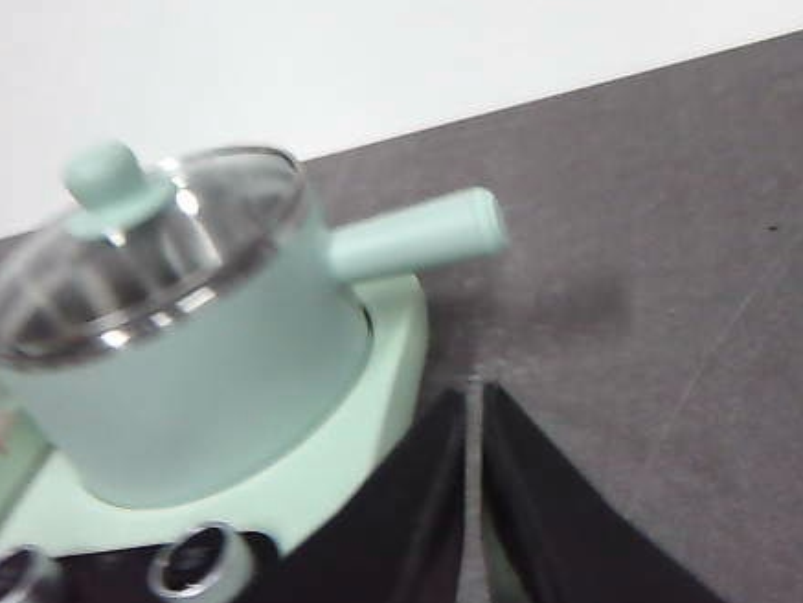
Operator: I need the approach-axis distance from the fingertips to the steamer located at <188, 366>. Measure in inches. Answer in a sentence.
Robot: The gripper's remaining advance to be level with the steamer located at <188, 366> is 7.2 inches.
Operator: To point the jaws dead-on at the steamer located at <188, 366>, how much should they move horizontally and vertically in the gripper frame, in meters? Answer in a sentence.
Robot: The alignment correction needed for the steamer located at <188, 366> in the gripper frame is 0.112 meters left and 0.103 meters down.
